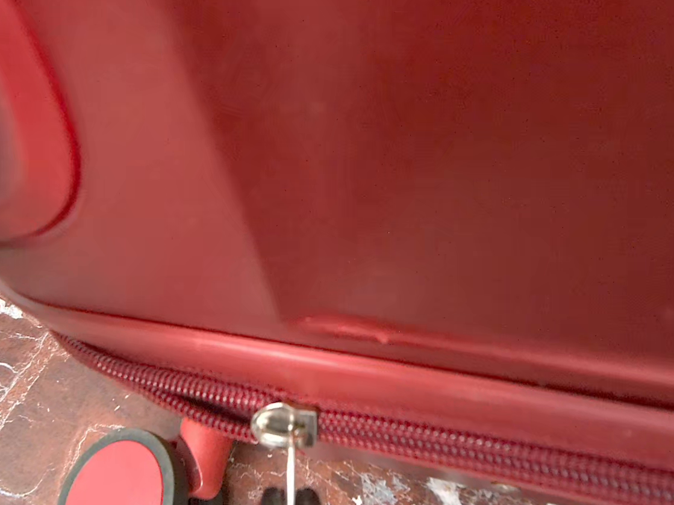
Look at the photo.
[INFO] point (71, 498) depth estimate: 150 mm
[INFO] point (33, 194) depth estimate: 63 mm
[INFO] point (129, 419) depth estimate: 211 mm
[INFO] point (385, 493) depth estimate: 190 mm
